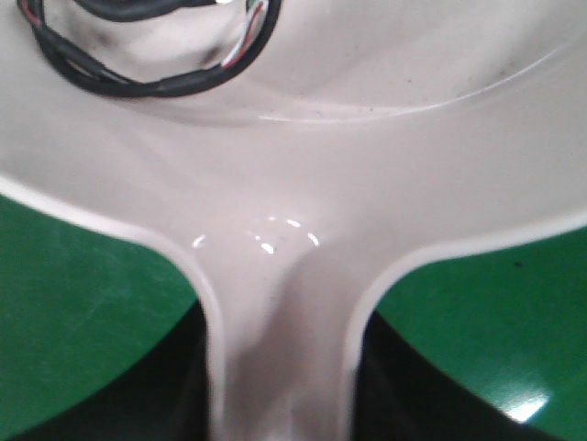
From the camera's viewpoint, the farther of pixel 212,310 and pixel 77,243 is pixel 77,243.
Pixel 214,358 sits 10.4 cm from the camera.
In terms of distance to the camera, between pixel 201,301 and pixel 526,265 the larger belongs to pixel 526,265.
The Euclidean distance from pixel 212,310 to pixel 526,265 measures 12.5 cm.
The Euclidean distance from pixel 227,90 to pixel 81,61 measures 4.3 cm.
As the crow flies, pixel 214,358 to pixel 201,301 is 1.5 cm.
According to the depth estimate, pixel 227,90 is 14.6 cm from the camera.
